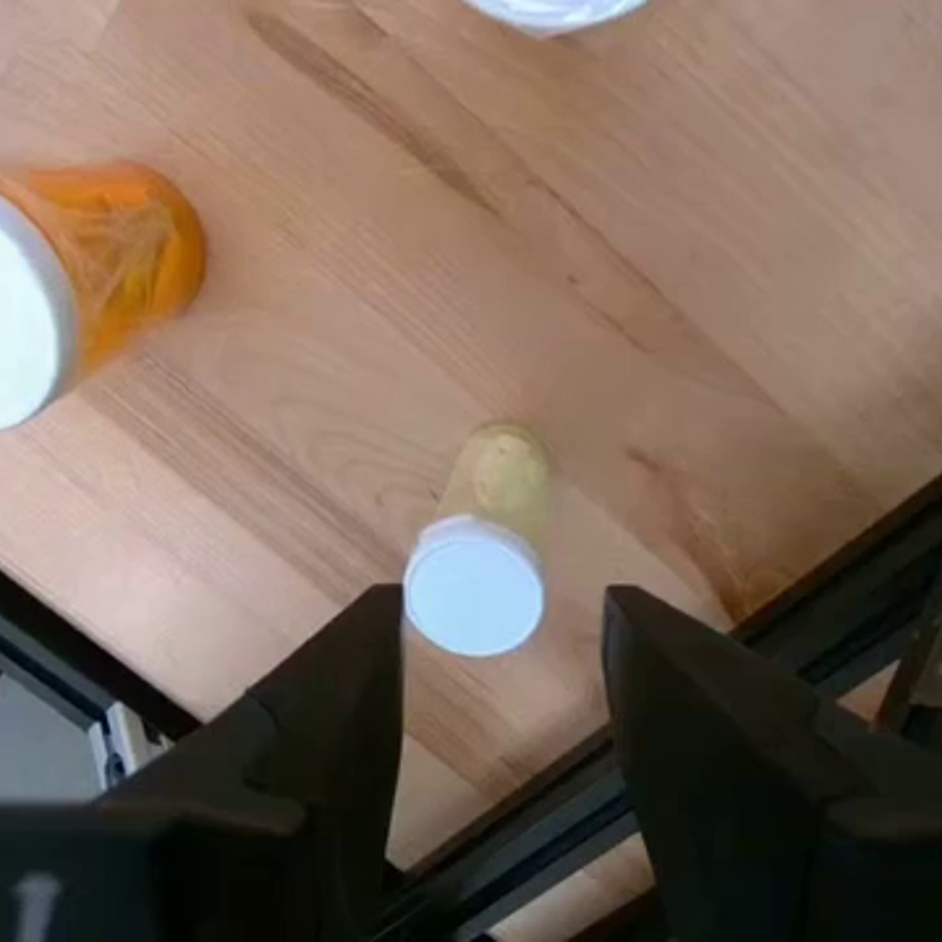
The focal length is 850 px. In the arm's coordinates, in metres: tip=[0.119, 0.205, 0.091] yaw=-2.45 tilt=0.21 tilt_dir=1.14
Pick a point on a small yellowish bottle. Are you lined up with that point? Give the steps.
Small yellowish bottle: pixel (477, 566)
Spot straight below the gripper: (562, 370)
Gap right in the image ≈ -0.011 m
Gap up in the image ≈ -0.016 m
Image right, in the arm's axes = (cos(yaw), sin(yaw)) = (cos(-2.45), sin(-2.45)) = (-0.770, -0.638)
Image up, in the arm's axes = (-sin(yaw), cos(yaw)) = (0.638, -0.770)
Move = gap right · image right + gap up · image up = -0.011 · (-0.770, -0.638) + (-0.016) · (0.638, -0.770) = (-0.002, 0.019) m
Target = tip + move = (0.119, 0.205) + (-0.002, 0.019) = (0.117, 0.224) m
Length of the move = √((-0.002)² + 0.019²) = 0.019 m
Lined up (within 0.02 m)? 0.019 < 0.02, so yes
